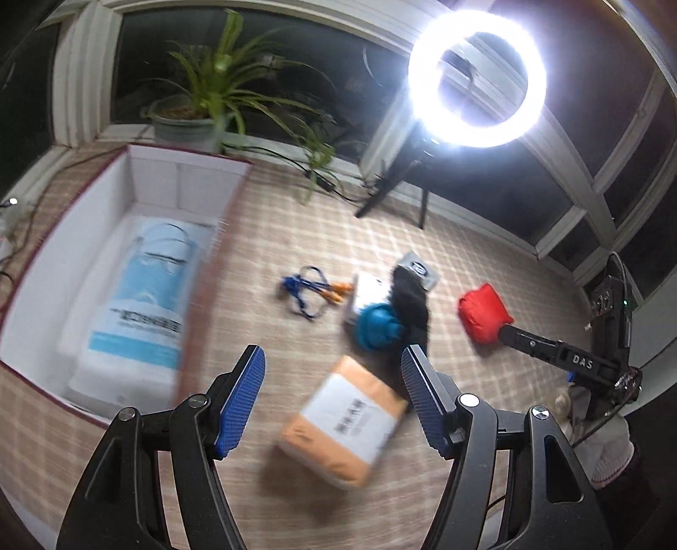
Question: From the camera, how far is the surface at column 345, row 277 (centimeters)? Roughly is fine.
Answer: About 38 centimeters

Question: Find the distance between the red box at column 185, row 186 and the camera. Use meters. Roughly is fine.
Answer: About 0.30 meters

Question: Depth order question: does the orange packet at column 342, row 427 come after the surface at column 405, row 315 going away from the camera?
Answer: No

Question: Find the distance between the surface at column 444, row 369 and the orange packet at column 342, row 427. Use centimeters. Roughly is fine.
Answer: About 21 centimeters

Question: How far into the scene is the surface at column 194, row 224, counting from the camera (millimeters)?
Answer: About 299 millimeters

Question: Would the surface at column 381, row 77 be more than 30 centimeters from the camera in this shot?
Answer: Yes

